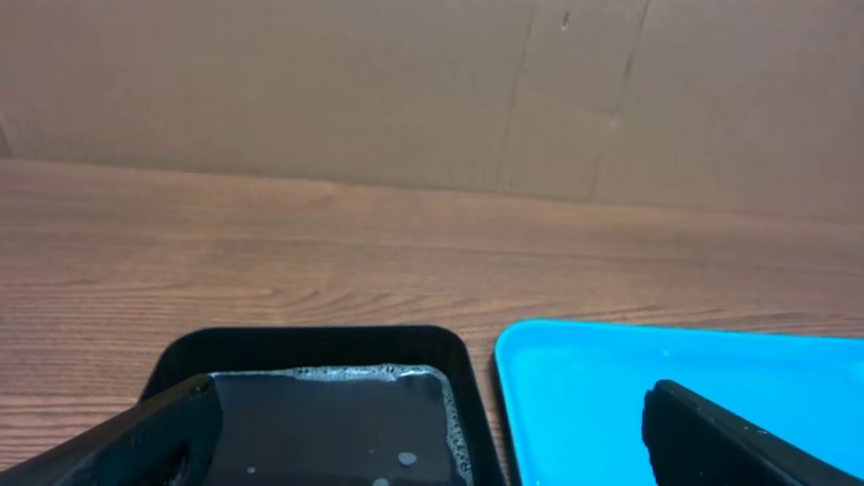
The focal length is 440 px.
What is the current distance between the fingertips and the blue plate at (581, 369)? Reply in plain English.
28.1 cm.
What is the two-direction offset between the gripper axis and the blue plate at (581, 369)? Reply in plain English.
Move 11.6 cm to the right and 16.6 cm down.
